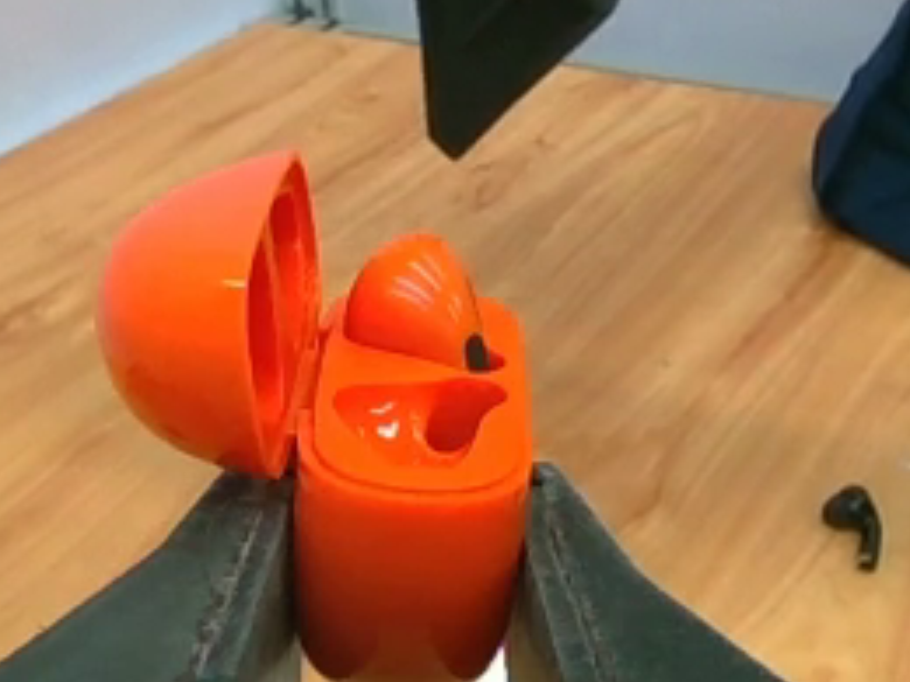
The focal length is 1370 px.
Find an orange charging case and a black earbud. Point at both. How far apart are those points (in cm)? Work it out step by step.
Orange charging case: pixel (225, 351), depth ≈ 11.0 cm
Black earbud: pixel (848, 508), depth ≈ 44.3 cm
Difference in the image plane ≈ 16.8 cm
Depth difference = 44.3 − 11.0 = 33.3 cm
Distance = √(difference in the image plane² + depth difference²) = √(16.8² + 33.3²) = 37.3 cm
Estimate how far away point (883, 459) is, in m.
0.475
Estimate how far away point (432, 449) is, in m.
0.126
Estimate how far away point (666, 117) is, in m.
0.745
